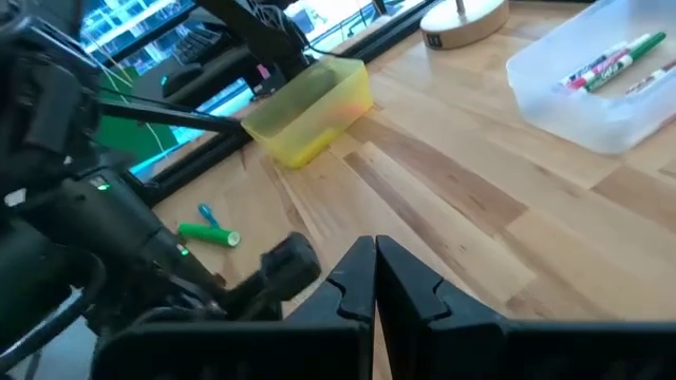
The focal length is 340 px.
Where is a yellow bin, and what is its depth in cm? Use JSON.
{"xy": [322, 100], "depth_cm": 47.2}
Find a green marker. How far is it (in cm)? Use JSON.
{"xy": [646, 46], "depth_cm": 35.3}
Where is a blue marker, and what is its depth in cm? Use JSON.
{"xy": [203, 207], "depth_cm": 51.9}
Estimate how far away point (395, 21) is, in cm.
70.8
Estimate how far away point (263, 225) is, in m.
0.443
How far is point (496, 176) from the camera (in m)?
0.335
